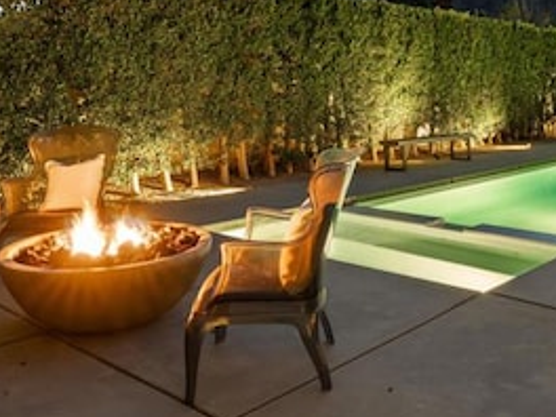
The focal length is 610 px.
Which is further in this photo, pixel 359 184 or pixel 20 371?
pixel 359 184

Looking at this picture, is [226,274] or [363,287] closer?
[226,274]

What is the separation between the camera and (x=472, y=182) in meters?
8.59

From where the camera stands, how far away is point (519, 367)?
285 cm

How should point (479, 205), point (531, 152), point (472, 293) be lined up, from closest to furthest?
point (472, 293), point (479, 205), point (531, 152)

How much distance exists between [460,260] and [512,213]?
2883 mm

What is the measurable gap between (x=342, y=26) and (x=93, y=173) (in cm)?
571

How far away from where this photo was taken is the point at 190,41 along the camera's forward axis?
7.89m

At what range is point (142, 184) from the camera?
851 cm

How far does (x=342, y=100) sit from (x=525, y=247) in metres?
5.36

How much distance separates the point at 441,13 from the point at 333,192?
953cm

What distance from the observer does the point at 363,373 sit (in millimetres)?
2933

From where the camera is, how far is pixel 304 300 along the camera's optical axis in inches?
108

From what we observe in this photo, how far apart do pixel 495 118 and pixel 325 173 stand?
1104cm

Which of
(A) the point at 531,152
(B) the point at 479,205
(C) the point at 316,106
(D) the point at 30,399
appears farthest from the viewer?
(A) the point at 531,152

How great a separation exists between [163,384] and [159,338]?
58cm

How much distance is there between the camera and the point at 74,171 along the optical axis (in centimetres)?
500

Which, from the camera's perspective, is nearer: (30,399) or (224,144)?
(30,399)

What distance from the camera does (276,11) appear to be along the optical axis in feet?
28.5

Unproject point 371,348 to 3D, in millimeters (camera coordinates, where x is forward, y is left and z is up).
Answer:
(3199, -502, -704)

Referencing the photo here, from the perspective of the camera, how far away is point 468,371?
286 cm

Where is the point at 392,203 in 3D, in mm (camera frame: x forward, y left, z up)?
(7233, -1404, 70)

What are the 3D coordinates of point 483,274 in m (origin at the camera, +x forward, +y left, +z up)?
(4.31, -1.50, -0.48)
